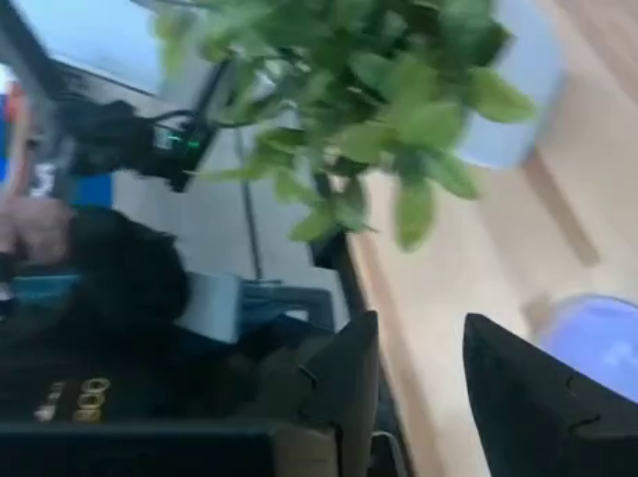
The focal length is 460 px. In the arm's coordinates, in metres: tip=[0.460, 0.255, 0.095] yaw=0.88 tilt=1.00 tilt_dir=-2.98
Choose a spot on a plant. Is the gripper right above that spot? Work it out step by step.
Plant: pixel (373, 64)
Spot straight below the gripper: (611, 343)
Error right in the picture ≈ -0.003 m
Error up in the picture ≈ 0.068 m
Picture right, in the arm's axes = (cos(yaw), sin(yaw)) = (cos(0.88), sin(0.88)) = (0.637, 0.771)
Picture up, in the arm's axes = (-sin(yaw), cos(yaw)) = (-0.771, 0.637)
Move = error right · picture right + error up · picture up = -0.003 · (0.637, 0.771) + 0.068 · (-0.771, 0.637) = (-0.054, 0.041) m
New position = tip + move = (0.460, 0.255) + (-0.054, 0.041) = (0.406, 0.296) m
Length of the move = √((-0.054)² + 0.041²) = 0.068 m
Lined up (within 0.02 m)? 0.068 ≥ 0.02, so no
